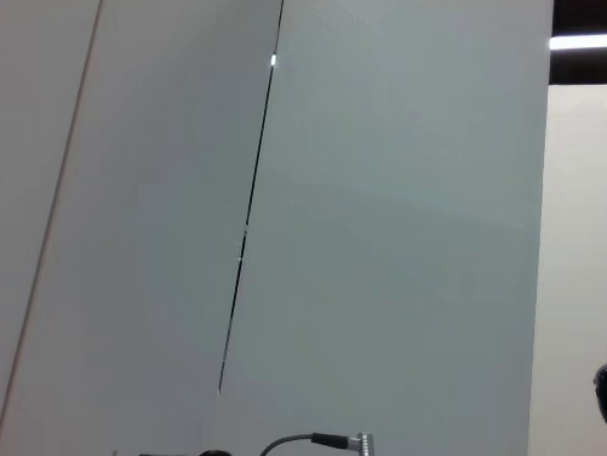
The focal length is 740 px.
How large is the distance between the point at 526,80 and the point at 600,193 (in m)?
2.12

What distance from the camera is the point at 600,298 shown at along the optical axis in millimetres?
2835

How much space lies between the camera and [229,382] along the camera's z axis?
961 millimetres

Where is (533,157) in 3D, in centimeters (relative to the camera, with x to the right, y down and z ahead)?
(31.9, -9.8, 104.0)

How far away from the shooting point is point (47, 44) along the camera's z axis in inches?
23.58

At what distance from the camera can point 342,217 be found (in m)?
1.02

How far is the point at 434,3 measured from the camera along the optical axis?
1.11 metres

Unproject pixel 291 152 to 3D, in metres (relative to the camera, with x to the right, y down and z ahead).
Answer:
(-0.017, -0.108, 1.048)

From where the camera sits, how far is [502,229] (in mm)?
1012

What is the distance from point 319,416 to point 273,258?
8.58 inches

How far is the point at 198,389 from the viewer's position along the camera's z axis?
90.2cm

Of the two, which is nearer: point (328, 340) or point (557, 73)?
point (328, 340)

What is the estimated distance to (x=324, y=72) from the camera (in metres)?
1.08

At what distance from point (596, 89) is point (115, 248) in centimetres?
292.4

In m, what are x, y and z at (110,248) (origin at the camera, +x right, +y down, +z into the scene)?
(-0.183, 0.019, 0.699)

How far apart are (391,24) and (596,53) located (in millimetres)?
3542

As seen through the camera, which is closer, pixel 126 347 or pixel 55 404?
pixel 55 404

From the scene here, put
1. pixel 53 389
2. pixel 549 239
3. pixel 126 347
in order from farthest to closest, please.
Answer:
pixel 549 239
pixel 126 347
pixel 53 389

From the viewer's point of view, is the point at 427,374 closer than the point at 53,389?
No

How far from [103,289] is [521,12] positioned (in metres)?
0.75

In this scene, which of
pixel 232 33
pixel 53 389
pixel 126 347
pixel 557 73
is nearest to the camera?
pixel 53 389

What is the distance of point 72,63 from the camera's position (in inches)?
24.79

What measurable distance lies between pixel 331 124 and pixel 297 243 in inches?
7.17
